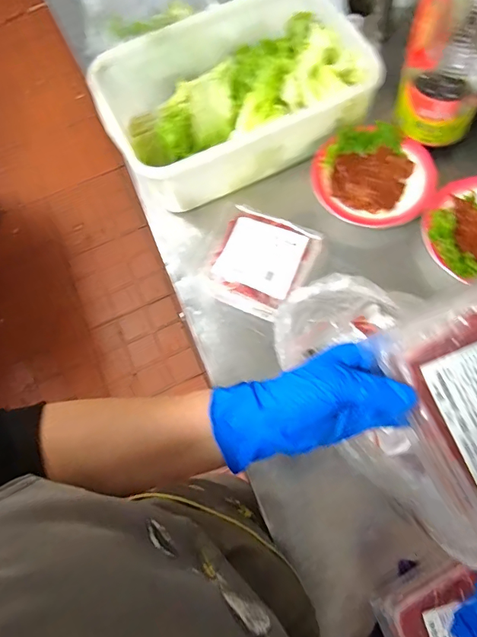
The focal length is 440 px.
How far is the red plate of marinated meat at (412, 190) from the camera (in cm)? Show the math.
Edges: (310, 183), (438, 183)
Real size: about 18.2 cm
Size in pixels = 438 - 310 = 128 px
Depth = focal length * real size / size in pixels = 440 * 18.2 / 128 = 62.6 cm
